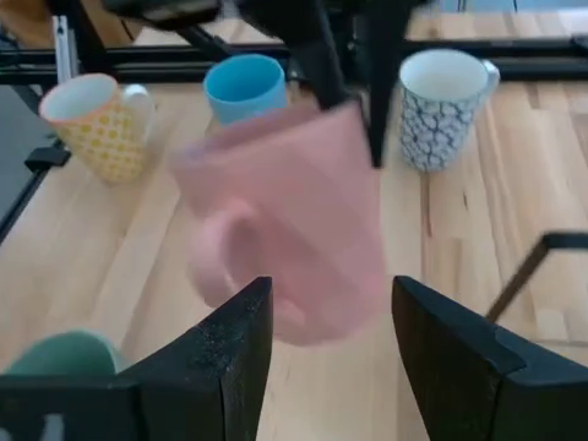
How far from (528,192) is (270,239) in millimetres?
379

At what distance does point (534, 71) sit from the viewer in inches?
20.28

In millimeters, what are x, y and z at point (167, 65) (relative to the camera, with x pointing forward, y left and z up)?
(624, 200, 244)

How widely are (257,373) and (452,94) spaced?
387 millimetres

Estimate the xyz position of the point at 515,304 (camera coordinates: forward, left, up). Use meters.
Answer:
(0.350, -0.199, -0.076)

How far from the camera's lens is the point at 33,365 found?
27.6 cm

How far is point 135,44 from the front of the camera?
2.232ft

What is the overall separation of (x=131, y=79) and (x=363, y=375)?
559mm

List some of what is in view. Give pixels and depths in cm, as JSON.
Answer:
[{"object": "pink mug", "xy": [292, 227], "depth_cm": 14.6}]

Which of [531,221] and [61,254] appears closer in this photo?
[531,221]

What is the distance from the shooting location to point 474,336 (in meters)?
0.069

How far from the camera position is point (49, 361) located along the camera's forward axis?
28.4 centimetres

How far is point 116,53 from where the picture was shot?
0.642m

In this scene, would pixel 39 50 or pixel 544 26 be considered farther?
pixel 39 50

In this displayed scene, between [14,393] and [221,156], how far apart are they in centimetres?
10.8

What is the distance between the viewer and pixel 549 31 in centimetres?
57.7

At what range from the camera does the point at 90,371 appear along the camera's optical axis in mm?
304

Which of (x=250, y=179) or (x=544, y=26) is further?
(x=544, y=26)
